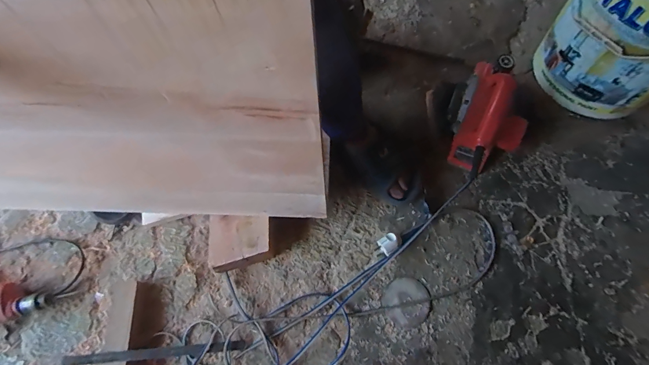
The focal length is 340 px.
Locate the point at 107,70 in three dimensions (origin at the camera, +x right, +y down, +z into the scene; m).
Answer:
(-0.166, -0.086, 0.264)

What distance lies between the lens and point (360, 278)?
0.682 meters

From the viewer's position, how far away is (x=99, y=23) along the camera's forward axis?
0.721 ft

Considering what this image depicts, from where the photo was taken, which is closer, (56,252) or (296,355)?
(296,355)

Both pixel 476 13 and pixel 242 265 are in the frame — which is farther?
pixel 476 13

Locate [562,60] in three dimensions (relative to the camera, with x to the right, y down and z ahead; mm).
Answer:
(512, -262, 739)

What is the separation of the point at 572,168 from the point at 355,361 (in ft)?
2.027

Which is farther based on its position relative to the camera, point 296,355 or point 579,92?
point 579,92

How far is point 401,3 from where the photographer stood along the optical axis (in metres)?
0.933

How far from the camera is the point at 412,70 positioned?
838mm

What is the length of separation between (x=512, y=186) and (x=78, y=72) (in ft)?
2.529

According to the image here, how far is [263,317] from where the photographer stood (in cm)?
65.7

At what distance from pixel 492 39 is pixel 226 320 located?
0.919 metres

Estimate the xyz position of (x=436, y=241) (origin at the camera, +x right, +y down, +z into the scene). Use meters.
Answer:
(0.229, 0.120, 0.702)

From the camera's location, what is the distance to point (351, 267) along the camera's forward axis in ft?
2.270

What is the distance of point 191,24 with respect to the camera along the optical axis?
217 mm

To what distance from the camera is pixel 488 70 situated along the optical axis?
0.765 metres

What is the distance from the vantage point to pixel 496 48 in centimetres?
87.7

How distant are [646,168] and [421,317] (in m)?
0.600

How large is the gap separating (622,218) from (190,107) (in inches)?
33.11

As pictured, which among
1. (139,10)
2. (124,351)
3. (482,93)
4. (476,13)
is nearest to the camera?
(139,10)

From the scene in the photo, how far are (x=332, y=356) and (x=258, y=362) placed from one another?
0.449 ft

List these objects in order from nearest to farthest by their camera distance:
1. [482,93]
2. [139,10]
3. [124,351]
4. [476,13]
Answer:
[139,10], [124,351], [482,93], [476,13]
